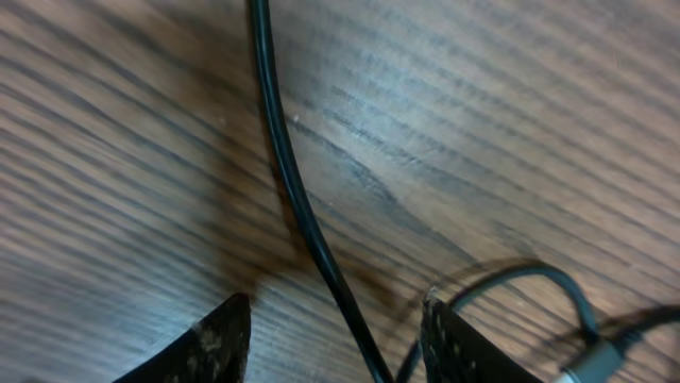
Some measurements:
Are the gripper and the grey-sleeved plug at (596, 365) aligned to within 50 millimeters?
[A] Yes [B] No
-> B
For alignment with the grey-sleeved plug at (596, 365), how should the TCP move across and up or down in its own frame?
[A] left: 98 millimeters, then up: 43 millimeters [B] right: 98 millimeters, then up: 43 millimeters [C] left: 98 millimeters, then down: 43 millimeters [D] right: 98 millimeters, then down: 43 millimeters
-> D
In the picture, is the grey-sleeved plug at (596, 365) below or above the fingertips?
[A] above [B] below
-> B
